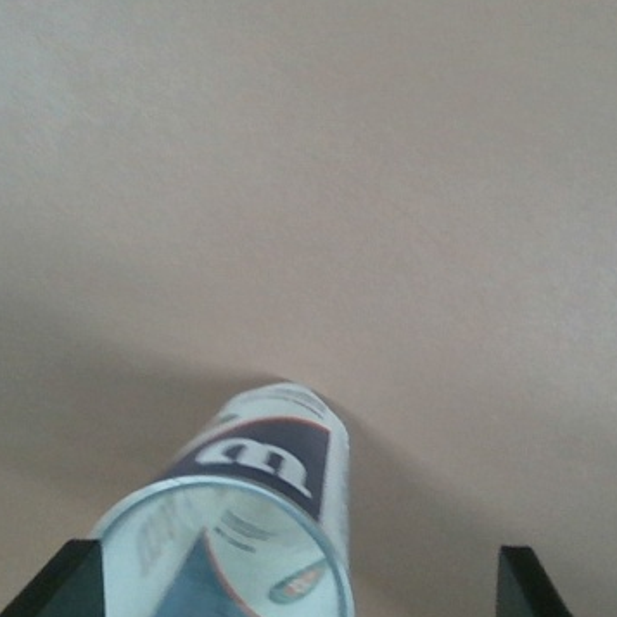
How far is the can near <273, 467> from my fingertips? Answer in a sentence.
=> The distance separating the can near <273, 467> from the fingertips is 2.2 in.
